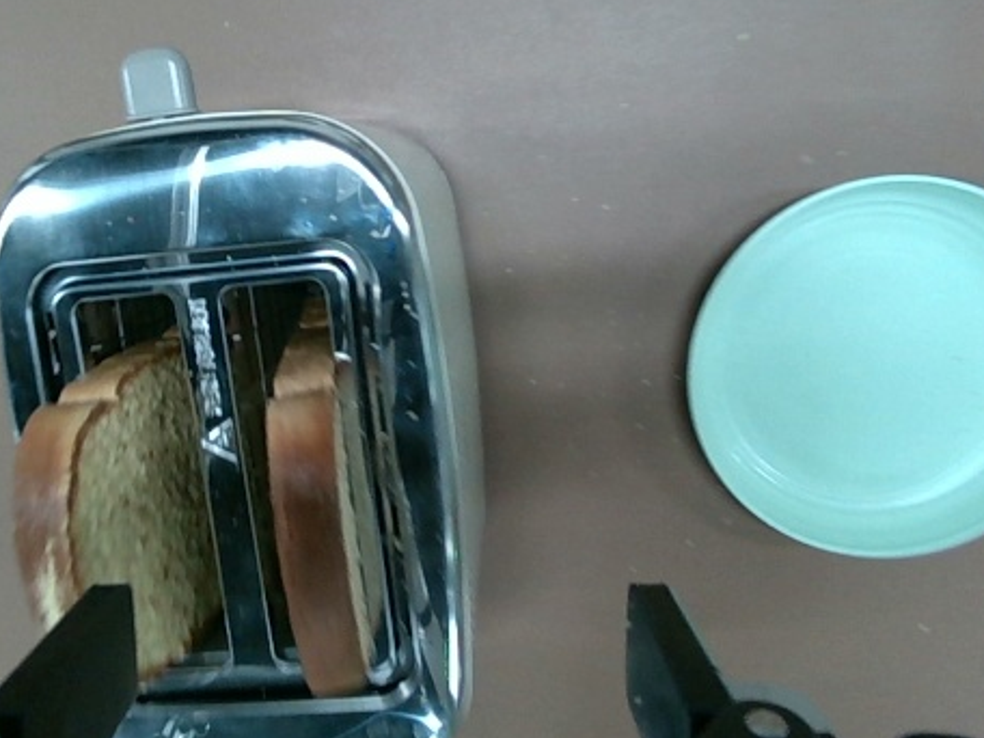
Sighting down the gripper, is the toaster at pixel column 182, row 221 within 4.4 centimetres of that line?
No.
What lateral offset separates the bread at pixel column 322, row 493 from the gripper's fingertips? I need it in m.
Left 0.023 metres.
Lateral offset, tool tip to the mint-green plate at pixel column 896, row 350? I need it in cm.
Right 25.2 centimetres.
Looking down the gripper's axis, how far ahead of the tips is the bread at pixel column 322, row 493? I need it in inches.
3.0 inches.
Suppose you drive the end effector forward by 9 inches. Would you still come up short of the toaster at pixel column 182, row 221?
No.
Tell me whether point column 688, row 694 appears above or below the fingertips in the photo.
Below.
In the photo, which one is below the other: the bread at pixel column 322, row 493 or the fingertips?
The fingertips.
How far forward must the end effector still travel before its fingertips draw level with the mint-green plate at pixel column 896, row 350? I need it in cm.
27.5 centimetres.
